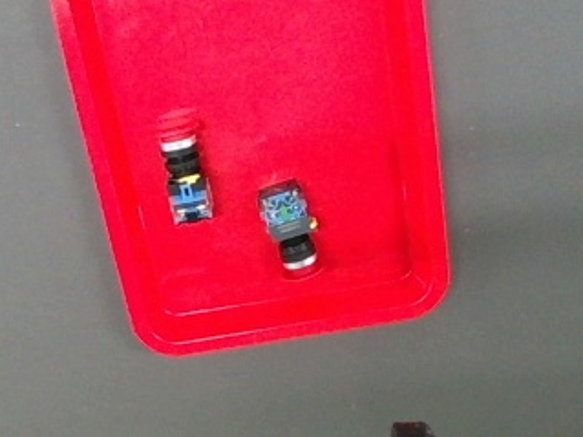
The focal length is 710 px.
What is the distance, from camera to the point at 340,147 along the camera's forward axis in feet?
1.896

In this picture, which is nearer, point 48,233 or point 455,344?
point 48,233

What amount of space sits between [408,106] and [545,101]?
4.43 inches

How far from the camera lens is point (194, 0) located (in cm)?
53.0

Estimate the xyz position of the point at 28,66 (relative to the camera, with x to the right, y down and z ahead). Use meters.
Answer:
(-0.207, -0.119, 0.539)

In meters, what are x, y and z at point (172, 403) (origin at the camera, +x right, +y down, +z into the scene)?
(-0.110, 0.170, 0.650)

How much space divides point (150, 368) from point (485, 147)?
0.347 metres

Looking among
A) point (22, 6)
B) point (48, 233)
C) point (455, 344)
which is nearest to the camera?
point (22, 6)

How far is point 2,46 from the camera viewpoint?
532 millimetres

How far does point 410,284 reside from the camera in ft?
2.006

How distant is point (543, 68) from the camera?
57.0 cm

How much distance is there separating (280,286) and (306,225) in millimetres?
77

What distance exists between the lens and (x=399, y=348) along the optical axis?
0.646 metres

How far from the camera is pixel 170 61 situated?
545mm

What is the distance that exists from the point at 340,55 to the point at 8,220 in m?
0.306

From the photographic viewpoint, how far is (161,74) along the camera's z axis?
1.796 feet

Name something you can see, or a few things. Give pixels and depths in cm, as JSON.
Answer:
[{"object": "red tray", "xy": [264, 31], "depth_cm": 54.3}]

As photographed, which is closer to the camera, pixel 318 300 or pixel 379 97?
pixel 379 97
